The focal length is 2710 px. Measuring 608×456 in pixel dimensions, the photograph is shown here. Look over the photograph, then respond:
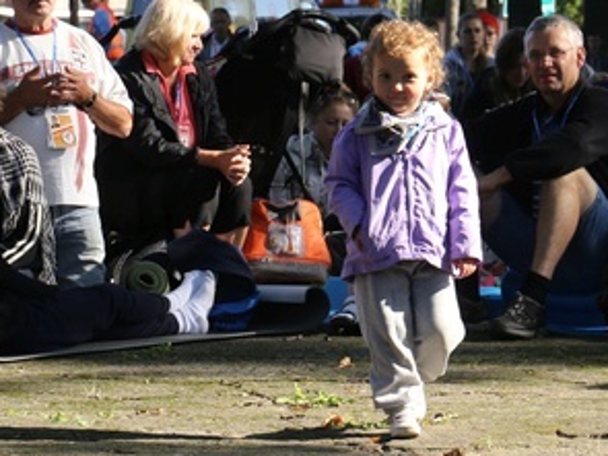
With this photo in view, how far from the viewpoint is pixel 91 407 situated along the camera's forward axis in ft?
34.6

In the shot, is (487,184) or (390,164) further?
(487,184)

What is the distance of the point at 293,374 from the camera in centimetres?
1172

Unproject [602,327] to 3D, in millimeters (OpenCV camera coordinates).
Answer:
(1471, 486, 13431)

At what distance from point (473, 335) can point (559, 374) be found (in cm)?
178

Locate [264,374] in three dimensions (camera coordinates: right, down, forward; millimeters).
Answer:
(-169, 630, 11730)

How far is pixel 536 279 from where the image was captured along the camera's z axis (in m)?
13.1

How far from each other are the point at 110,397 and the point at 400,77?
221 cm

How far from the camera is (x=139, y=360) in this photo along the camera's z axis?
12.5 metres

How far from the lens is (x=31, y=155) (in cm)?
1257

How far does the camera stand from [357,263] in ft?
30.9

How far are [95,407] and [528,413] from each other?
1.70 m

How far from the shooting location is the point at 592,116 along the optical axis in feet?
42.5

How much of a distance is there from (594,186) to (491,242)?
628 mm

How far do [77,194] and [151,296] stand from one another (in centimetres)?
74

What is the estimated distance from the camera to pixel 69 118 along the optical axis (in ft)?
42.1

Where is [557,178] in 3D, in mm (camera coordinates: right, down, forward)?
(1209, -237, 12980)

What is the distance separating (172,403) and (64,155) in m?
2.43

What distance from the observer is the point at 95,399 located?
10.9m

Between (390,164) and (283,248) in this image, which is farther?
(283,248)

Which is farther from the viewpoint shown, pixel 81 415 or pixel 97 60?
pixel 97 60
